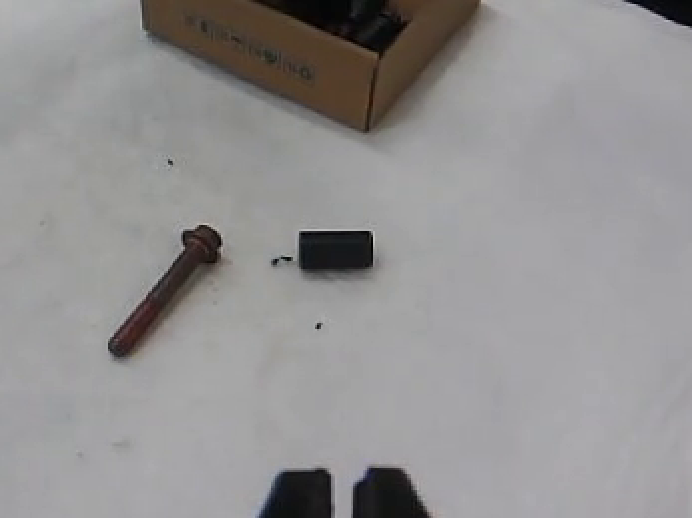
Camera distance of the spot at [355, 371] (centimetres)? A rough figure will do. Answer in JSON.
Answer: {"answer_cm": 44}
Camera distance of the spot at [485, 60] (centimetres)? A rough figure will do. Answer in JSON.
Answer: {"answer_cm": 58}
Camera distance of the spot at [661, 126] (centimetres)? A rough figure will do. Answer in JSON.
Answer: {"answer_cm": 56}
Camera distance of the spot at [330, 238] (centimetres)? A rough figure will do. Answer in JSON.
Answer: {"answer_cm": 46}
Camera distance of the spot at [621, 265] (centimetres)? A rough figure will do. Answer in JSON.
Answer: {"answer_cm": 49}
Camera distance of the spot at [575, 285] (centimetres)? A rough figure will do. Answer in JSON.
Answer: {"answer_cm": 48}
